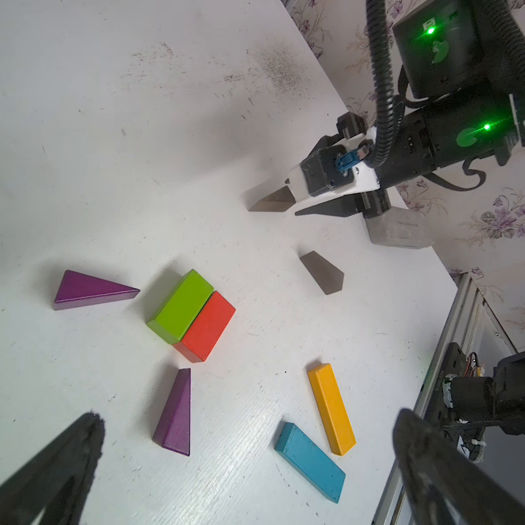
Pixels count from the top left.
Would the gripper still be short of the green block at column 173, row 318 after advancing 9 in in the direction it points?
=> no
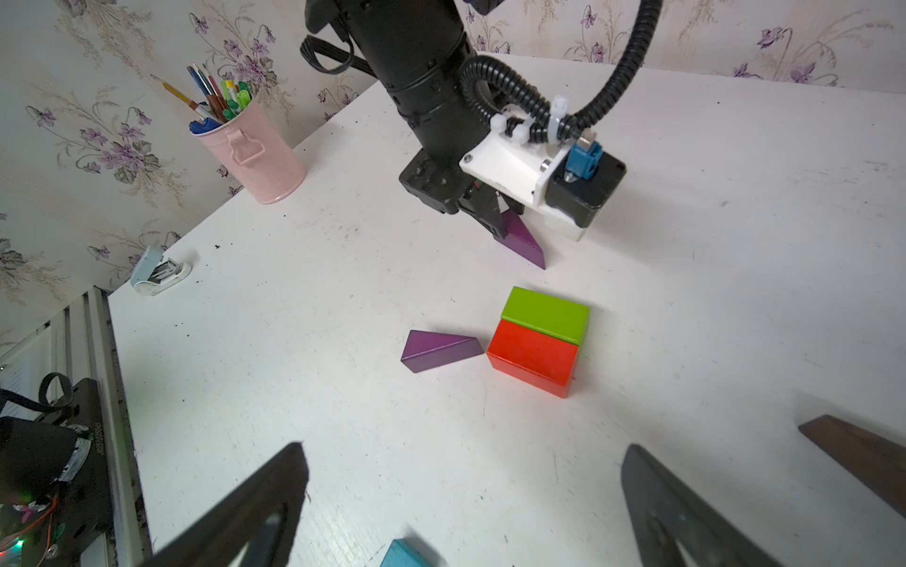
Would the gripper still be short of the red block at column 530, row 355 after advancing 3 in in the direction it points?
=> yes
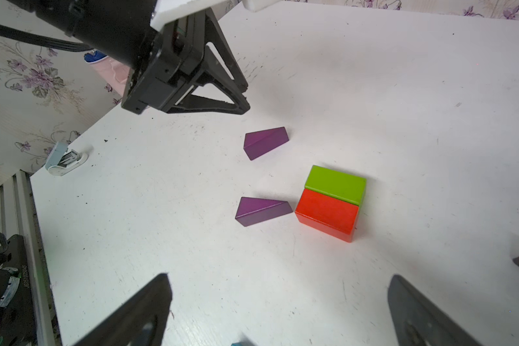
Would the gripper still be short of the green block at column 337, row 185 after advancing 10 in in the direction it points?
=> no
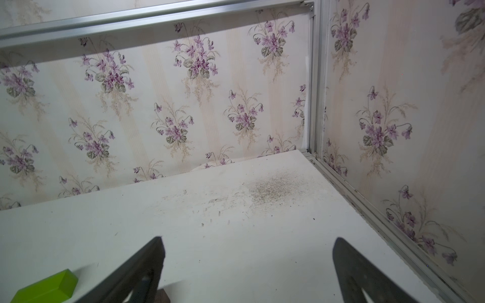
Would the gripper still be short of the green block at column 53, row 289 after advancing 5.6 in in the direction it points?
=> no
